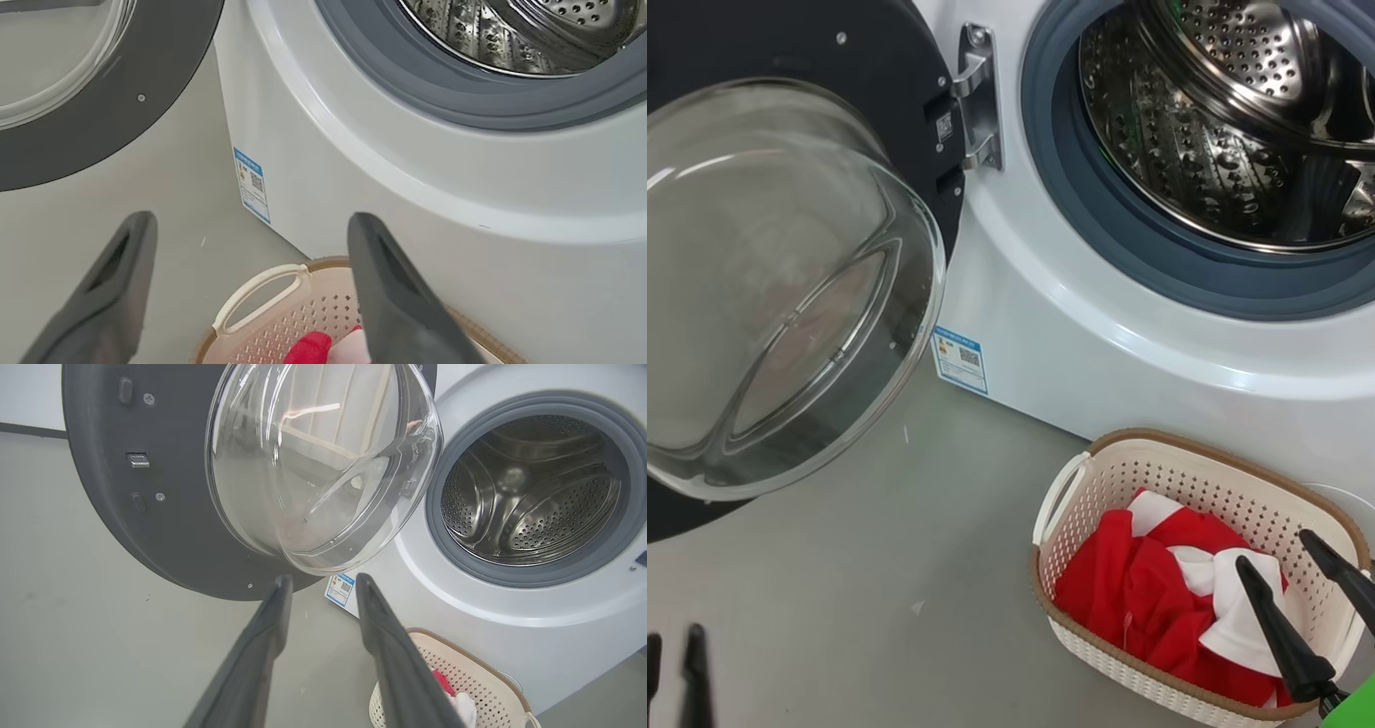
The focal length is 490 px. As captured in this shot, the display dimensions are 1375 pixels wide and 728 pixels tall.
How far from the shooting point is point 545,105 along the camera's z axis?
0.34 m

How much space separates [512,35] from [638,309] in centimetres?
39.6

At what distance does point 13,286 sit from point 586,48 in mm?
837

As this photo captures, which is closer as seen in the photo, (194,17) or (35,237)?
(194,17)

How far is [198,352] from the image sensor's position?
420 mm

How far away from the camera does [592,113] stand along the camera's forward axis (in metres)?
0.32

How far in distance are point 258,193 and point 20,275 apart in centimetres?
38.4

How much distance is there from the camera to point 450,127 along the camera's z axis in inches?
15.95

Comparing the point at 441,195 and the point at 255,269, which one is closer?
the point at 441,195

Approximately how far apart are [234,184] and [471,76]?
0.49 m

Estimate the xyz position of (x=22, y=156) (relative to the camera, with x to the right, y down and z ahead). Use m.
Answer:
(-0.297, -0.023, 0.433)

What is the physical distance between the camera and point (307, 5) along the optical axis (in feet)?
1.46

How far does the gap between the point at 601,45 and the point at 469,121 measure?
351mm

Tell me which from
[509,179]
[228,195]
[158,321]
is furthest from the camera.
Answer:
[228,195]

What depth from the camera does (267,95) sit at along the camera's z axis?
0.54 meters

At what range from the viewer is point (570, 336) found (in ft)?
1.28

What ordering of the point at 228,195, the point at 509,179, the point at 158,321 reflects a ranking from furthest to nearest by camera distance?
the point at 228,195 → the point at 158,321 → the point at 509,179

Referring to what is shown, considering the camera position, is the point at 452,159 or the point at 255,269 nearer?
the point at 452,159

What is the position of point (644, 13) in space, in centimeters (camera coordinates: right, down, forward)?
(35.8, -19.1, 59.5)

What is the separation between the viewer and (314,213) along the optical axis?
1.913 ft

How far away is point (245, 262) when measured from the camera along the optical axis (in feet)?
2.24

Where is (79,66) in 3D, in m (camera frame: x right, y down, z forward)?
(-0.224, -0.105, 0.407)

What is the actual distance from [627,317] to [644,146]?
0.12 m
